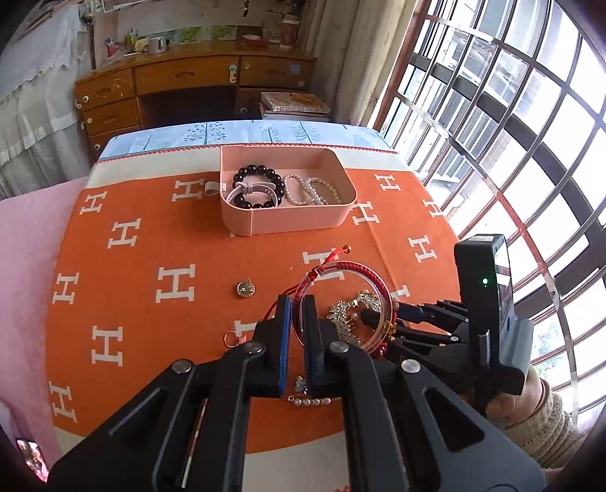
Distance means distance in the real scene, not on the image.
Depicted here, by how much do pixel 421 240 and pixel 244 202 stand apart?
317 mm

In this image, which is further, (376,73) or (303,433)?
(376,73)

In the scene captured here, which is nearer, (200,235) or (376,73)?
(200,235)

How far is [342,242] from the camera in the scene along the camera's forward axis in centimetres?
35.0

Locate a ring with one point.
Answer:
(232, 337)

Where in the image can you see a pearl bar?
[314,401]

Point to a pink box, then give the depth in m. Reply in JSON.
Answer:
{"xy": [287, 219], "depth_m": 0.319}

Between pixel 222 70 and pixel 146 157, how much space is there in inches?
36.71

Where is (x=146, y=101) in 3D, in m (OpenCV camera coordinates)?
(-0.868, -0.800, 0.966)

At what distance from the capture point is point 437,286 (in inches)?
13.07

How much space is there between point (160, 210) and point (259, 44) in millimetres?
1425

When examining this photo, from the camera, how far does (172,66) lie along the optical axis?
832mm

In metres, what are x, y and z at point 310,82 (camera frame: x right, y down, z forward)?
(0.085, -0.933, 1.155)

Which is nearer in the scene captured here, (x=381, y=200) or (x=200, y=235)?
(x=200, y=235)

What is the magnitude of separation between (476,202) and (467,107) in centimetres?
36.2

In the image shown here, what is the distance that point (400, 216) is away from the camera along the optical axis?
0.411 m

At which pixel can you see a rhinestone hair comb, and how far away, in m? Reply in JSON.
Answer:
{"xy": [350, 314], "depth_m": 0.278}

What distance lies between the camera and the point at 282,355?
0.237ft

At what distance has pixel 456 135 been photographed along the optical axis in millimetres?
633

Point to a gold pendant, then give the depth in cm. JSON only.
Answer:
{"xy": [245, 289], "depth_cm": 27.6}

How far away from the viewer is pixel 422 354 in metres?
0.164

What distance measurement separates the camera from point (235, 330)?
0.247 metres

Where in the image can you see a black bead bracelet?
(280,187)
